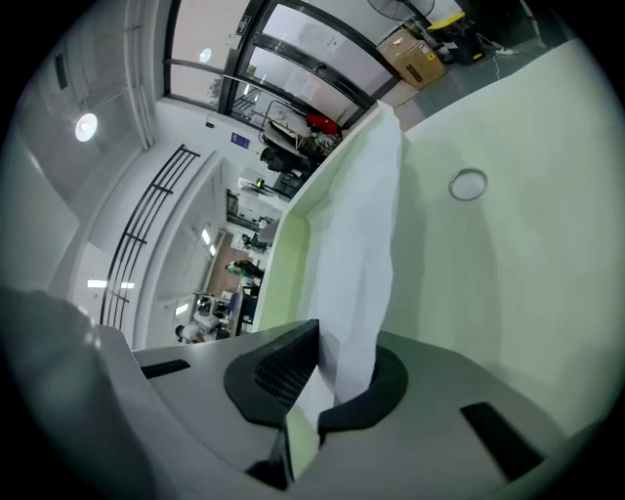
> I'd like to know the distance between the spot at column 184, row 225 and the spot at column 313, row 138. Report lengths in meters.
3.30 m
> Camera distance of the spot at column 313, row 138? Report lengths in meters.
2.35 m
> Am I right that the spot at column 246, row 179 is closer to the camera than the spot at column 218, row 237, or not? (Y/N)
Y
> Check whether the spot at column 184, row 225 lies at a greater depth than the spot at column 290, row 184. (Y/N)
N
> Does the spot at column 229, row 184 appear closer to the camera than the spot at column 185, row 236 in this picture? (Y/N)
N
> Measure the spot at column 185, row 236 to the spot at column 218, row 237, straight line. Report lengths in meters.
2.62 m
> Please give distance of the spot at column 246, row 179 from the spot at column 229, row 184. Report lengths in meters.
1.14 m
